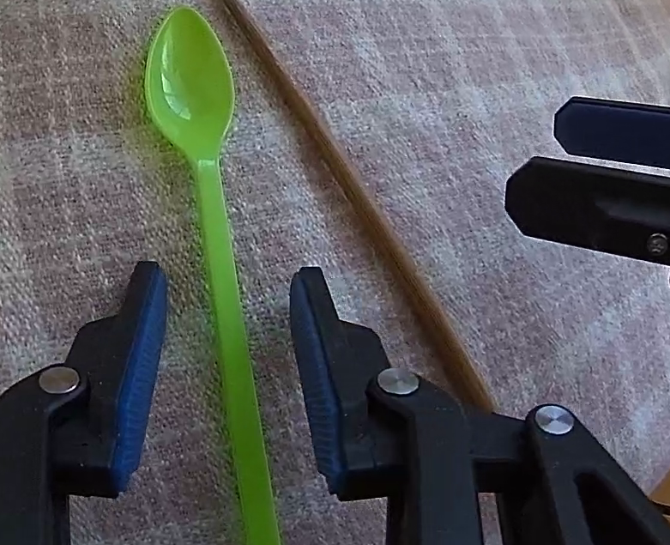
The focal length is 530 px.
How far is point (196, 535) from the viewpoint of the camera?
0.114 metres

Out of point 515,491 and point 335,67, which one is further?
point 335,67

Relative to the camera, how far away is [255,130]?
0.457ft

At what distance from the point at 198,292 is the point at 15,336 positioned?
0.045m

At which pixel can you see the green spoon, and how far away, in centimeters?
(216, 206), 12.6 centimeters

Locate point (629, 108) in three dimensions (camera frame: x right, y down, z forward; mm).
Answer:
(95, -44, 143)

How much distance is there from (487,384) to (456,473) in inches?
3.75

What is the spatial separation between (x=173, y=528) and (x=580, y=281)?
0.524ft

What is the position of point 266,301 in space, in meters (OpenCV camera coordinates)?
(-0.017, 0.007, 0.132)

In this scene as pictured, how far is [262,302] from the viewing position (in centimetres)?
13.2

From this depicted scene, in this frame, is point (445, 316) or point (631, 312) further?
point (631, 312)

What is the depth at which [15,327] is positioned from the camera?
0.337 feet

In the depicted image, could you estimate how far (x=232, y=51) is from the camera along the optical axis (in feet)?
0.462

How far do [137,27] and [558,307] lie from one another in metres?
0.167

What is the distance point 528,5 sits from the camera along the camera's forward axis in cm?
21.7

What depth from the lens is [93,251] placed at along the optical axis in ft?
0.374

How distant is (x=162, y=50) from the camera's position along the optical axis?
0.122 m

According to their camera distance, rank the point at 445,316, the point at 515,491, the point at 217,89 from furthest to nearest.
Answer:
the point at 445,316 → the point at 217,89 → the point at 515,491
